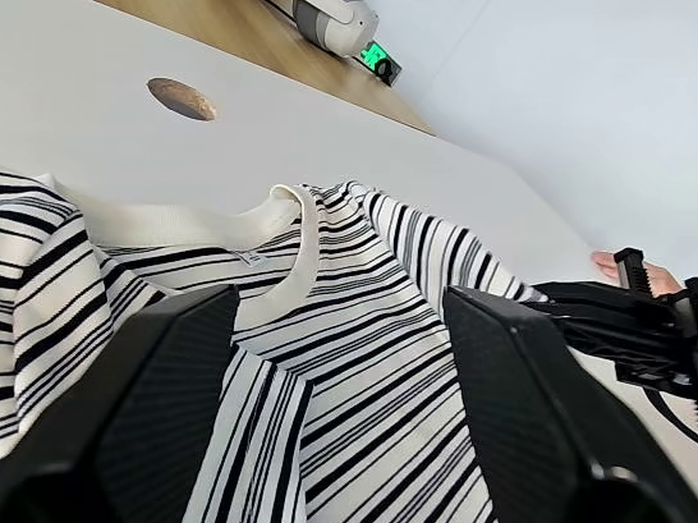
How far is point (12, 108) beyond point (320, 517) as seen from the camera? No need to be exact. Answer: 58 millimetres
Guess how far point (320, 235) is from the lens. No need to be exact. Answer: 259 millimetres
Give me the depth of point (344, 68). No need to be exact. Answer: 653 millimetres
